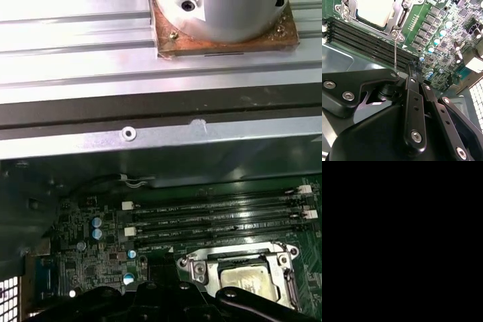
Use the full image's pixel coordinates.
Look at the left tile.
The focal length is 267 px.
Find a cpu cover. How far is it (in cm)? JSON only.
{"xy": [234, 256], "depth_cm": 21.6}
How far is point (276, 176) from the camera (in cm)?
22.8
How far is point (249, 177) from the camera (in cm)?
22.6
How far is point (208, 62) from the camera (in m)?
0.29
